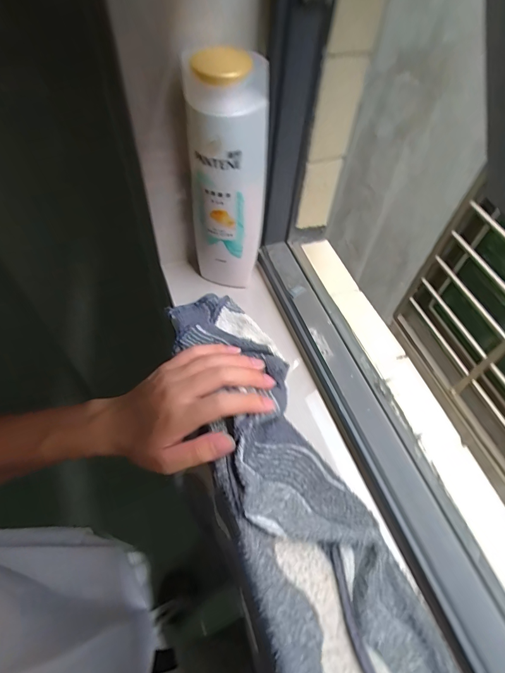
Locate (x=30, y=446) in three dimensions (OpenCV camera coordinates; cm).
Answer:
(-20.5, 10.1, 35.6)

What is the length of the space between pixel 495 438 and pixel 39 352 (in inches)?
63.00

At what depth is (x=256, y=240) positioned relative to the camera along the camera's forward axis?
0.38 meters

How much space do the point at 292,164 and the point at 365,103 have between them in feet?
4.18

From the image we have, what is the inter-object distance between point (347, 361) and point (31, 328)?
3.446 ft

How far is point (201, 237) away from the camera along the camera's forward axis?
377 millimetres

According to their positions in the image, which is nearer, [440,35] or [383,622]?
[383,622]

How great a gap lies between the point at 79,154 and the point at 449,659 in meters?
0.82

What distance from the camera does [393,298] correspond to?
63.46 inches

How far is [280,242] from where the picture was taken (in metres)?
0.47

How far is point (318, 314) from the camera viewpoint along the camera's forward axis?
0.41 meters

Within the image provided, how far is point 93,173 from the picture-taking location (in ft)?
2.44

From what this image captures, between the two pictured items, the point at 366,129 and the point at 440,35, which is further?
the point at 366,129

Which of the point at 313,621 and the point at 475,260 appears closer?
the point at 313,621

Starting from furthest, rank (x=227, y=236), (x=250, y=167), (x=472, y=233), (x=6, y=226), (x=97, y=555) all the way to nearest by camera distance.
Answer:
(x=472, y=233)
(x=6, y=226)
(x=97, y=555)
(x=227, y=236)
(x=250, y=167)

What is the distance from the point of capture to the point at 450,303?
146.5cm

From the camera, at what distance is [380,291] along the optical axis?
1686 millimetres

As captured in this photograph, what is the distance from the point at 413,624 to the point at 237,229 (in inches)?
13.16

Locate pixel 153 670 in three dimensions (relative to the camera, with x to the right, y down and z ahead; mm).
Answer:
(-118, 401, 467)

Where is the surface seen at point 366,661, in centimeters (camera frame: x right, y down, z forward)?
(7.4, 20.9, 24.7)

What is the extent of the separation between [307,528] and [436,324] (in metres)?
1.47

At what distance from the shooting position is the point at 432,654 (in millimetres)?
247

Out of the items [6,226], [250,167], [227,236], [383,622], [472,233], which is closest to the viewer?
[383,622]
